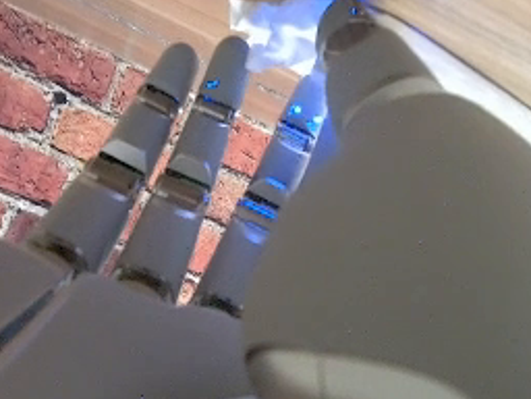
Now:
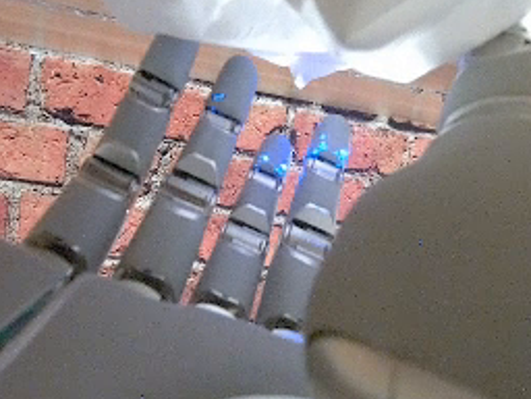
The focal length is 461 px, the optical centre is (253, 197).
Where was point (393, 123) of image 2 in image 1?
hidden
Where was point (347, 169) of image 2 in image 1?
hidden
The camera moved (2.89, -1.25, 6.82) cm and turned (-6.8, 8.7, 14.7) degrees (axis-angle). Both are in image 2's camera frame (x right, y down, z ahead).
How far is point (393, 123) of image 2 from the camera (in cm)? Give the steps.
Same point in image 1: hidden, so can't triangulate
Depth ≈ 64.0 cm
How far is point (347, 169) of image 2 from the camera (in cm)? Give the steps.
Same point in image 1: hidden, so can't triangulate
Depth ≈ 63.0 cm
